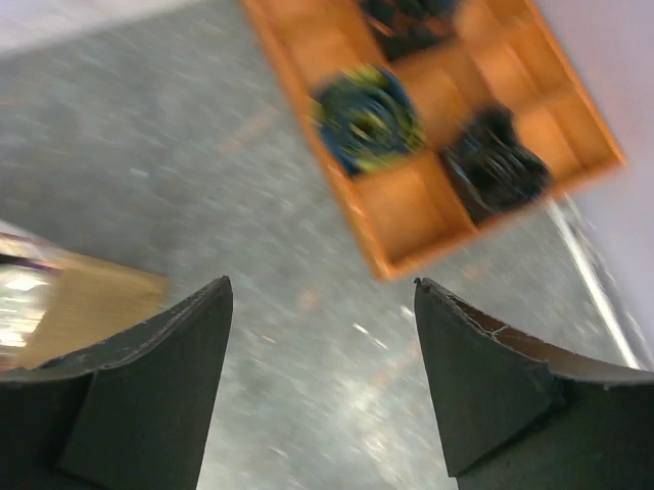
Compared with the jaws, the orange tray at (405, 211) is off to the right.
Measured along the approach axis, the fingertips are short of the orange tray by 19.2 cm.
